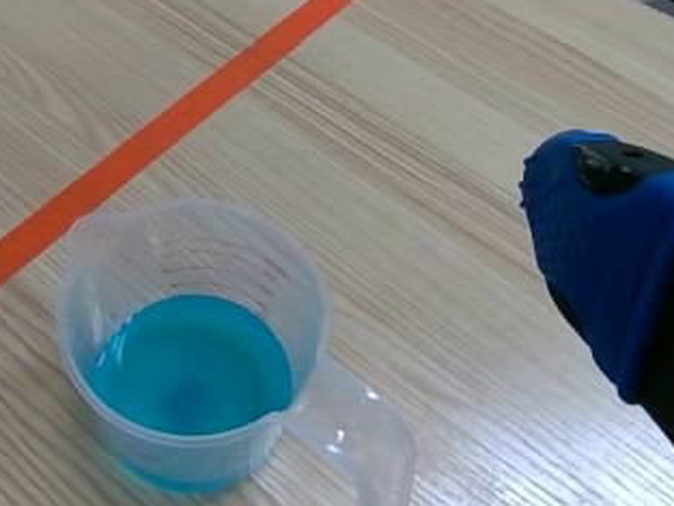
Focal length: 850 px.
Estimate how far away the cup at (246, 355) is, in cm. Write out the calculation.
True size ≈ 10.1 cm
Endpoints: (196, 491), (291, 237)
Size in pixels = √((291 - 196)² + (491 - 237)²) = 271 px
Distance = focal length × true size / size in pixels = 850 × 10.1 / 271 = 31.7 cm
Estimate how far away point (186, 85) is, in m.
0.475
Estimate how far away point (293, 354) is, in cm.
33.3
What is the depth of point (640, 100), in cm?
49.3
